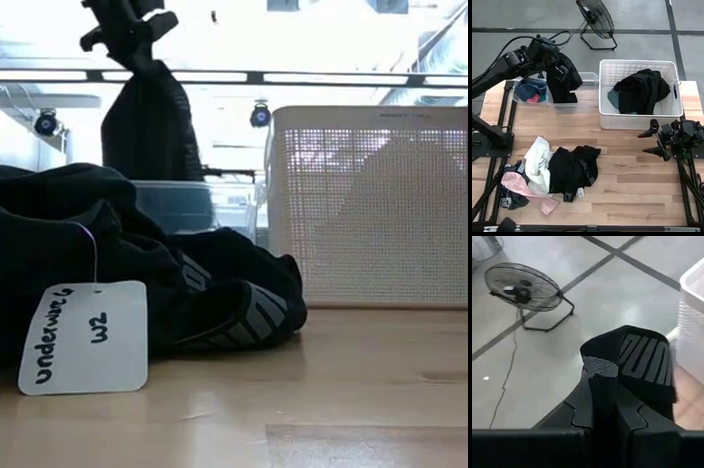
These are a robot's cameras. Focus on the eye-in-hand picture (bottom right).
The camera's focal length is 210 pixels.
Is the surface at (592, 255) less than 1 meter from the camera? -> No.
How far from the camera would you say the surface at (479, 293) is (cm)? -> 214.4
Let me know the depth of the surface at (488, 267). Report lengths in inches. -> 92.5
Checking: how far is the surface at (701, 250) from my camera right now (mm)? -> 1756
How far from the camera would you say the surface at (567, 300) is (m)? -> 1.747
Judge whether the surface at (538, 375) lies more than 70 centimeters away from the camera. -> Yes.
